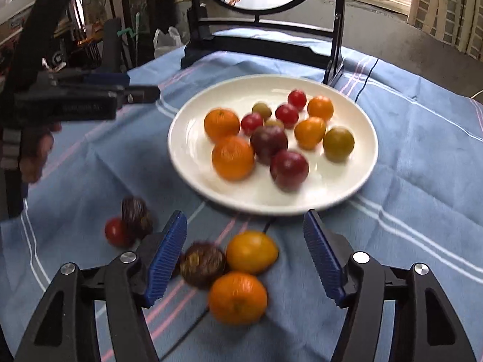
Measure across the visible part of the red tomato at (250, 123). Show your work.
True size ≈ 3.0 cm
Edges: (242, 130), (260, 115)
Size in pixels = √((260 − 242)² + (130 − 115)²) = 23 px
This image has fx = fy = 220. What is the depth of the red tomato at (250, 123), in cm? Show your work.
Depth = focal length × true size ÷ size in pixels = 220 × 3.0 ÷ 23 = 28.7 cm
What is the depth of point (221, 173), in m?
0.227
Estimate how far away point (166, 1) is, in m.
1.232
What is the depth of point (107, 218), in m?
0.211
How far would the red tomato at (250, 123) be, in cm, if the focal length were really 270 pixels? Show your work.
Depth = focal length × true size ÷ size in pixels = 270 × 3.0 ÷ 23 = 35.2 cm
